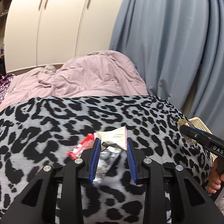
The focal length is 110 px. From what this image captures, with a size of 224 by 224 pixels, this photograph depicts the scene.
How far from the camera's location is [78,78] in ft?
2.350

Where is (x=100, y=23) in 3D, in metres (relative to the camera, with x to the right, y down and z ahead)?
(-0.122, -0.967, 0.851)

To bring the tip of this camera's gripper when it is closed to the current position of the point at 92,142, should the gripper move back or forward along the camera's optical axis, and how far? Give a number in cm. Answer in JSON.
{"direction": "forward", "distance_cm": 6.2}

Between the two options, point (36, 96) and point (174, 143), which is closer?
point (174, 143)

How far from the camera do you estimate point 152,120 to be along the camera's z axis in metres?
0.302

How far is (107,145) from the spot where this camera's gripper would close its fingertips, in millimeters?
9

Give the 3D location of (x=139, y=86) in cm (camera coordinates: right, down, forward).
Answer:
(21.9, -20.1, 80.0)

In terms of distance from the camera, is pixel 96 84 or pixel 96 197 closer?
pixel 96 197

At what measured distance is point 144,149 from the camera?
0.215 metres

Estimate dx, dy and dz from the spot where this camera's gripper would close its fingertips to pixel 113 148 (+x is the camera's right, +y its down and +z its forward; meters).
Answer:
(0.002, 0.032, 0.060)

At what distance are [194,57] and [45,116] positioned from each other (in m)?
0.670

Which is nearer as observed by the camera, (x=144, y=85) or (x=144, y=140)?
(x=144, y=140)

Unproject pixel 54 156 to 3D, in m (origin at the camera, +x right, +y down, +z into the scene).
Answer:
(-0.102, 0.080, 0.157)

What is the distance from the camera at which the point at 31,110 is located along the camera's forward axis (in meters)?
0.218

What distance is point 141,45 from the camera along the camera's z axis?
2.470 feet

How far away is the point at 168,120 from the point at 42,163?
36.0cm

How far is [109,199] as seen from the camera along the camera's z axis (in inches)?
4.92

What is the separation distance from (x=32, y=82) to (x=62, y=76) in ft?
0.792

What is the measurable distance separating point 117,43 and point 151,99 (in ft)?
3.286

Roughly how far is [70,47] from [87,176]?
1.217 metres

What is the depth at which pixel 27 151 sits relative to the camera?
0.142 metres

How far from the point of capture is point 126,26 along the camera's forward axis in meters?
0.896

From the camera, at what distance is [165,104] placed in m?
0.397

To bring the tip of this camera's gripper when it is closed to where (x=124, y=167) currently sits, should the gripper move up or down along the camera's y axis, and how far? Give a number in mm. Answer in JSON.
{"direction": "down", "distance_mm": 65}

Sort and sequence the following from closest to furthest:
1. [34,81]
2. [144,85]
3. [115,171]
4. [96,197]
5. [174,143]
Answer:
[96,197]
[115,171]
[174,143]
[34,81]
[144,85]

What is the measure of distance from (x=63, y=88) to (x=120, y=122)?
0.470 m

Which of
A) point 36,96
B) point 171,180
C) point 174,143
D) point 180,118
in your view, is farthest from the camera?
point 36,96
